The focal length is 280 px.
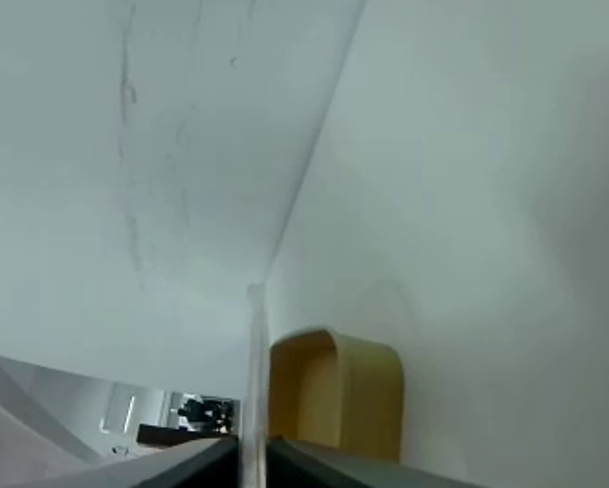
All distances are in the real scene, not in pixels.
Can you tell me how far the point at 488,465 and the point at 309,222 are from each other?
333mm

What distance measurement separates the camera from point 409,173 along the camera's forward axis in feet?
0.646

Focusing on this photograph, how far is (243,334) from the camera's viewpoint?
2.248ft

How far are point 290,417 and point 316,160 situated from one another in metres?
0.333

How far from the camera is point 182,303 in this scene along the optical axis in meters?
0.593

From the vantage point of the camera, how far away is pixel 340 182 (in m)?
0.312

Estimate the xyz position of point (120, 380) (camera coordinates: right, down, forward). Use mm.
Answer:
(-685, 495, 802)

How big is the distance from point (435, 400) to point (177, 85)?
0.437 meters

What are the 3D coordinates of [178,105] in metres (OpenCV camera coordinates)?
(-0.166, -0.202, 0.358)

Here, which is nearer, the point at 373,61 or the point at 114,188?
the point at 373,61

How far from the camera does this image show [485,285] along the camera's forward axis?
122 millimetres

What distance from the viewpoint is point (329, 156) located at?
1.179 ft

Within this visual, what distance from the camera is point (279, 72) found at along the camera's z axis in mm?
356

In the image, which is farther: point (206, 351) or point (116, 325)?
point (206, 351)

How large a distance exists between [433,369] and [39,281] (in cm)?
79.0

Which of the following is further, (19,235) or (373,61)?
(19,235)

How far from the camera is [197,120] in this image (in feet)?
1.229

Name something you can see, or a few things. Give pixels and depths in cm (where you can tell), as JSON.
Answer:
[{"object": "thin pale strip", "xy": [254, 369]}, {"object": "tan container", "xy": [342, 391], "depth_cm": 12.3}]
